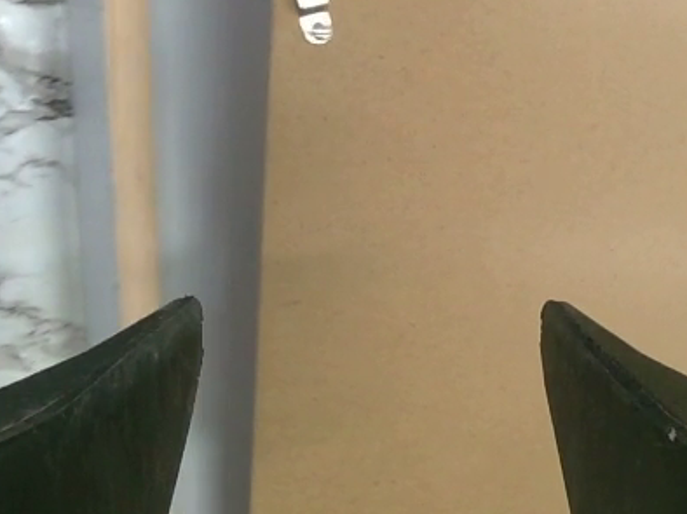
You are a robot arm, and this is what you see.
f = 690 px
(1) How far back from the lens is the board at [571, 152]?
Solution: 9.7 inches
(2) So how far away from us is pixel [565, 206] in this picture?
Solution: 10.0 inches
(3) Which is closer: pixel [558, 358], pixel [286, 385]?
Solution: pixel [558, 358]
